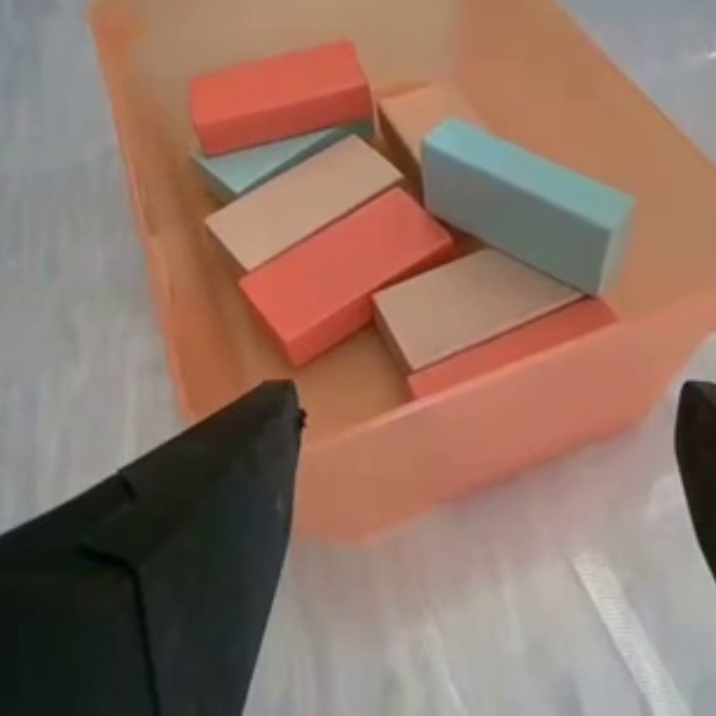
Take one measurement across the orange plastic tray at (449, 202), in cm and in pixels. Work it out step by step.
Actual span ≈ 12.6 cm
Opposite edges: (150, 279), (689, 142)
Span in pixels = √((689 − 150)² + (279 − 142)²) = 556 px
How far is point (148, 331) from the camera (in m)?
0.238
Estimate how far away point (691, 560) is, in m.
0.184
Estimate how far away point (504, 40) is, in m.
0.245
